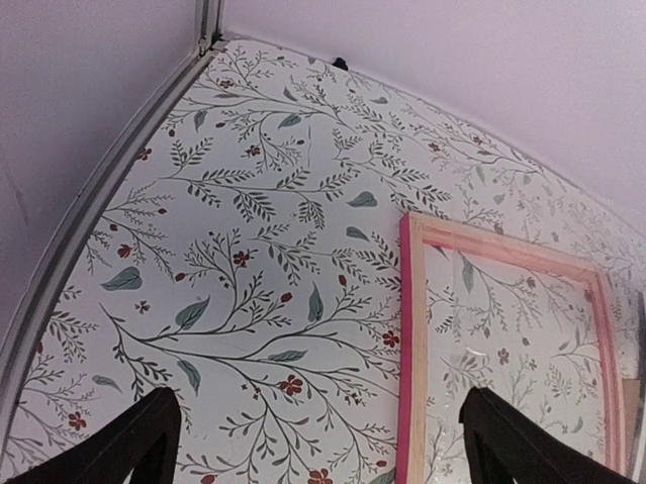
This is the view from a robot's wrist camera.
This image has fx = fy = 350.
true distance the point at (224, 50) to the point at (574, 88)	48.5 centimetres.
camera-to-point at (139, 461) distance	7.0 centimetres.
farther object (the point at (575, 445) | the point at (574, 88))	The point at (574, 88).
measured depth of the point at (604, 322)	35.7 centimetres.
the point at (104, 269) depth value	23.4 centimetres.
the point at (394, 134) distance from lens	39.1 centimetres.
